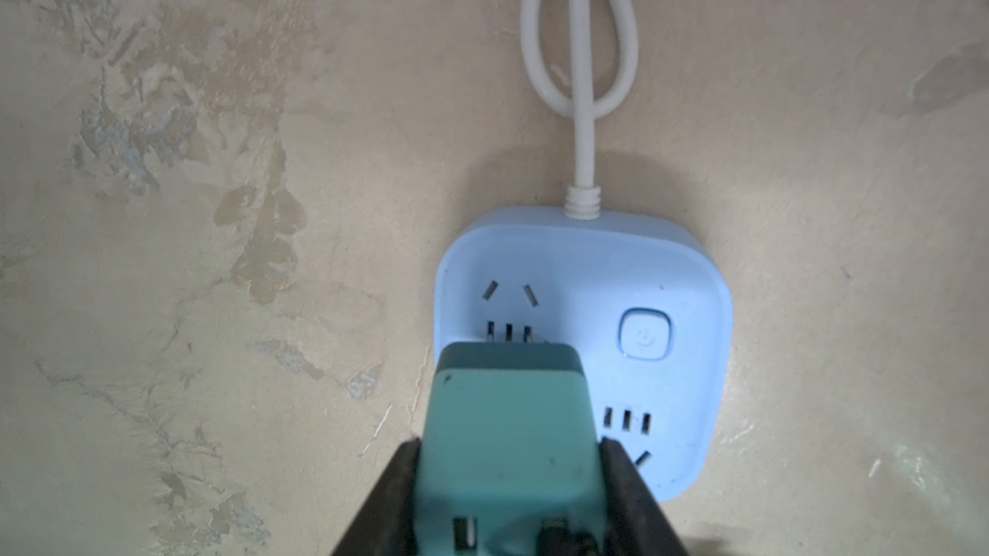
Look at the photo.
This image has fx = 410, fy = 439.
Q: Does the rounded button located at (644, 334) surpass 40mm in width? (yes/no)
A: No.
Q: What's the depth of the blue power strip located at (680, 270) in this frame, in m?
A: 0.122m.
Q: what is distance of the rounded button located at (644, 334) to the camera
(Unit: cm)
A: 12.7cm.
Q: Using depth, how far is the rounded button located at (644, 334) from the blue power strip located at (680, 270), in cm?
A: 2.2cm.
